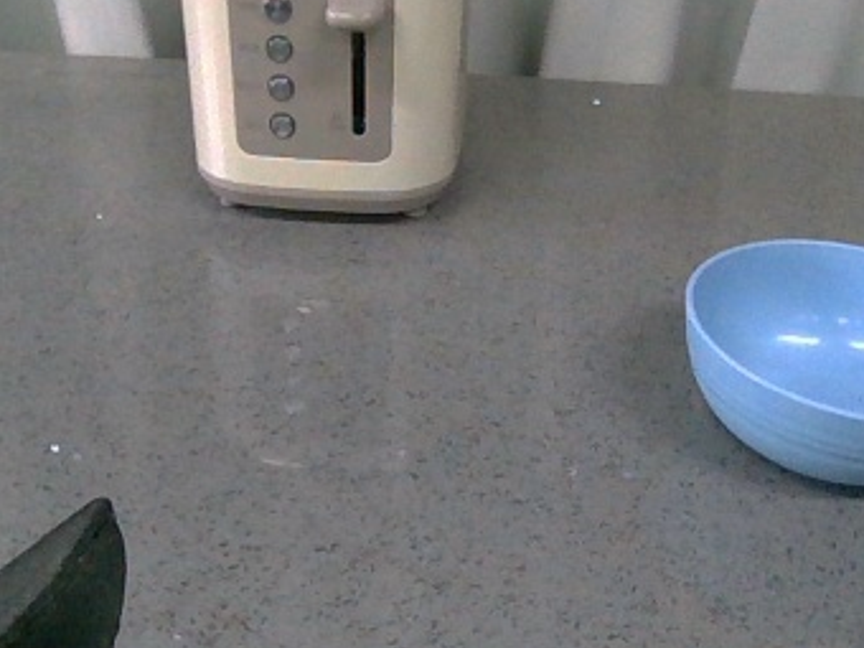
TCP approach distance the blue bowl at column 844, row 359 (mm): 306
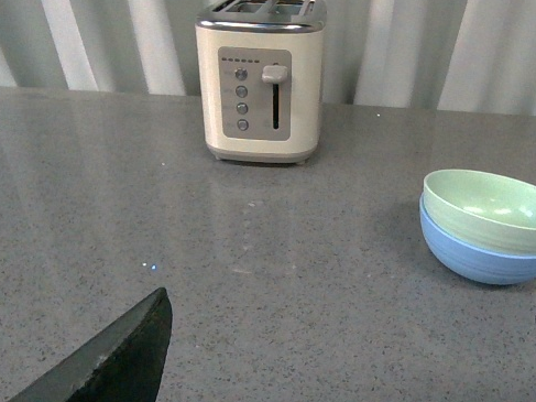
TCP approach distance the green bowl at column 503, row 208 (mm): 309
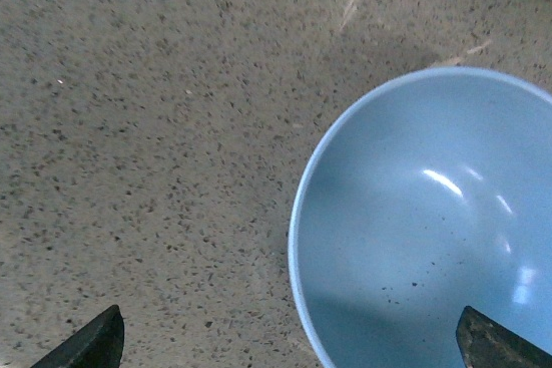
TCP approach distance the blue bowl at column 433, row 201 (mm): 99
